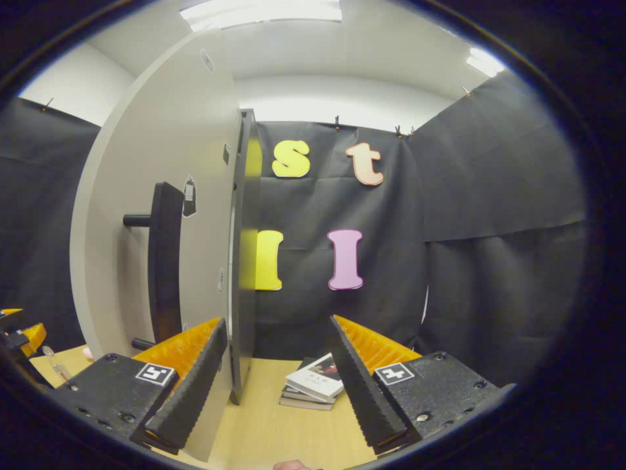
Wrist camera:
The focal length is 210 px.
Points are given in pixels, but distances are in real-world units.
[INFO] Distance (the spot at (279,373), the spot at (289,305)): 13.0 inches
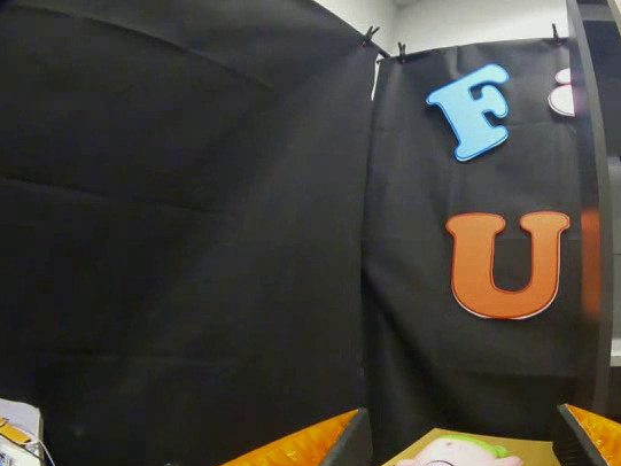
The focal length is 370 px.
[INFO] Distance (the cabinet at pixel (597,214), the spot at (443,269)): 21.5 inches
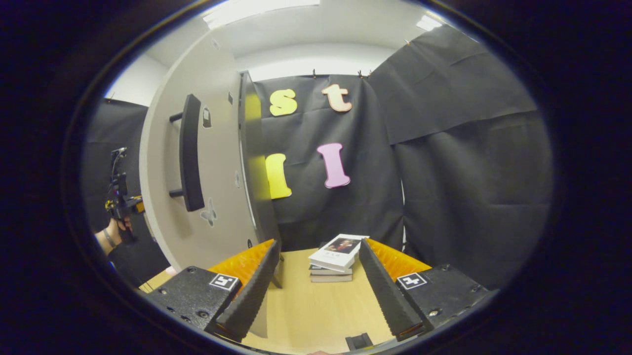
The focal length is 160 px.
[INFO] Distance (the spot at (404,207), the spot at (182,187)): 41.7 inches
